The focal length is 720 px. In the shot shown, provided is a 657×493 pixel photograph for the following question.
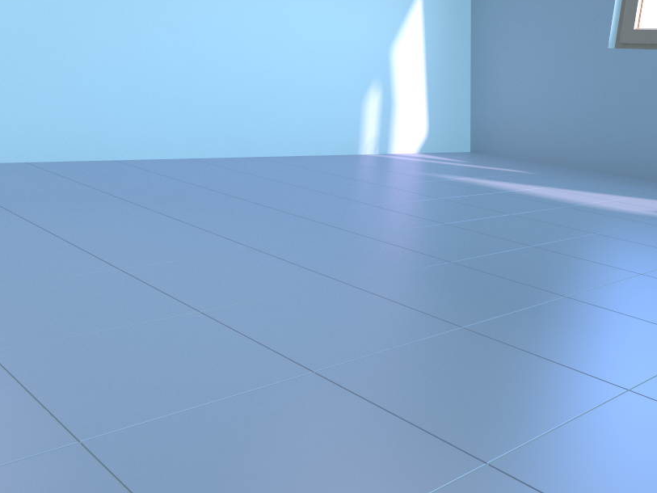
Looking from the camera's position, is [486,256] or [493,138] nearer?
[486,256]

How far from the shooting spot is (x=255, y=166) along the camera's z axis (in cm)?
352

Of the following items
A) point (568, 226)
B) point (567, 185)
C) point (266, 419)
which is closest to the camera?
point (266, 419)

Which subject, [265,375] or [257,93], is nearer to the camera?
[265,375]

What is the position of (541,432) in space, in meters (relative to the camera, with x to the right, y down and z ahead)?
(0.30, 0.27, 1.01)

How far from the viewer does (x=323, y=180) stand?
10.6ft

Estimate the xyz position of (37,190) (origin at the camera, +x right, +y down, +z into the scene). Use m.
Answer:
(-1.02, -0.20, 2.57)

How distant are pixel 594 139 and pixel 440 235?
2419 mm

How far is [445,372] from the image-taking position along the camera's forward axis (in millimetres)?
1196

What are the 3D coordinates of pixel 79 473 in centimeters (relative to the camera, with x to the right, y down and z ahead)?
(-29, 27, 85)

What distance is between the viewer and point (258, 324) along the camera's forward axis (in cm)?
138

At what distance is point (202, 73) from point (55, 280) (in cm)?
223

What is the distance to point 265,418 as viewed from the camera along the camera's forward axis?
1009mm

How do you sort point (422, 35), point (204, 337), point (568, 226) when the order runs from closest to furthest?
point (204, 337), point (568, 226), point (422, 35)

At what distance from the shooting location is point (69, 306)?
1415 mm

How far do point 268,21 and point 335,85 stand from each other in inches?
21.8

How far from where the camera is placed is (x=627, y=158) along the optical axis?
4.10m

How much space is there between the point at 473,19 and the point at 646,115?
4.59ft

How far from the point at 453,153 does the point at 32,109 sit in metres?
2.63

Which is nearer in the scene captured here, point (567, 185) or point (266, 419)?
point (266, 419)

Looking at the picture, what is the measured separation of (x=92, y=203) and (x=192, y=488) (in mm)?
1748

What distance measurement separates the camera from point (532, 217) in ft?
8.69

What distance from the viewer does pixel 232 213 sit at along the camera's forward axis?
2383mm
